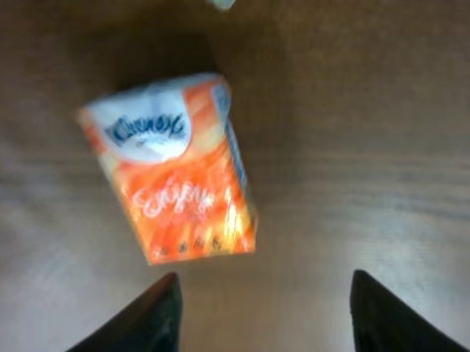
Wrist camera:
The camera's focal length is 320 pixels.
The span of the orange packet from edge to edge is 51 mm.
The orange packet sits 112 mm from the camera.
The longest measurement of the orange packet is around 73 mm.
